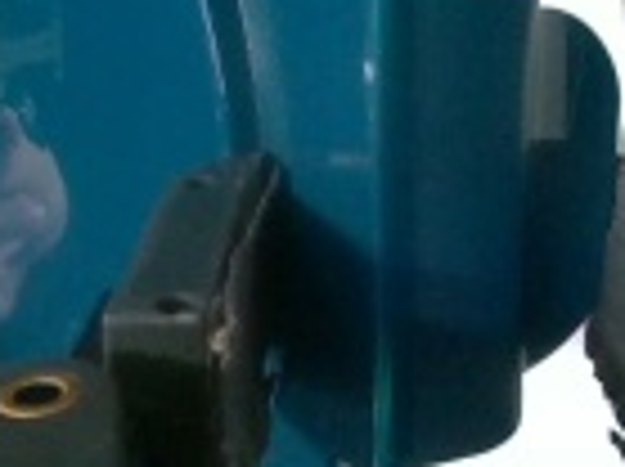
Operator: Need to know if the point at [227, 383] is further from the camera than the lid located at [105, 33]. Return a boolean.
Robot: false
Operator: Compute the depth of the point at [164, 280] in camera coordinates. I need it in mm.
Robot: 75 millimeters, roughly.
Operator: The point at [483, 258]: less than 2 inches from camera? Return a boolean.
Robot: false
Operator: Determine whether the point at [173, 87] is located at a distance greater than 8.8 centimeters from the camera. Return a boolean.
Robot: true
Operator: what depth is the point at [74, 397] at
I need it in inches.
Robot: It's roughly 2.7 inches from the lens.
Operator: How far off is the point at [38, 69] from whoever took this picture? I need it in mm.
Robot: I'd say 166 millimeters.
